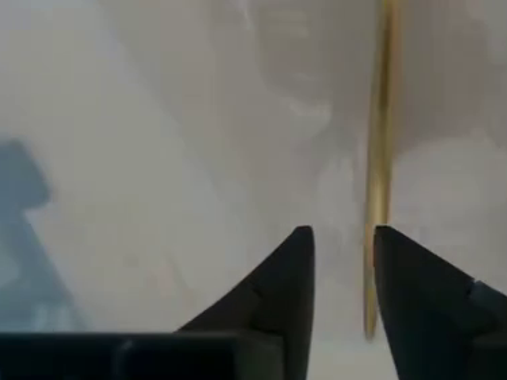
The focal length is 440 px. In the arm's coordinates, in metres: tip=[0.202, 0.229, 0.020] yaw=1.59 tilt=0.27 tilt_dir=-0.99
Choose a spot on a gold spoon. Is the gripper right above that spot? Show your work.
Gold spoon: at (382, 124)
Spot straight below the gripper: (364, 181)
Offset right in the picture ~ 0.003 m
Offset up in the picture ~ 0.020 m
Picture right, in the arm's axes = (cos(yaw), sin(yaw)) = (cos(1.59), sin(1.59)) = (-0.019, 1.000)
Picture up, in the arm's axes = (-sin(yaw), cos(yaw)) = (-1.000, -0.019)
Move = offset right * picture right + offset up * picture up = 0.003 * (-0.019, 1.000) + 0.020 * (-1.000, -0.019) = (-0.020, 0.003) m
Target = tip + move = (0.202, 0.229) + (-0.020, 0.003) = (0.182, 0.232) m
Distance to move = sqrt((-0.020)**2 + 0.003**2) = 0.02022 m
Lined up (within 0.02 m)? 0.02022 >= 0.02, so no
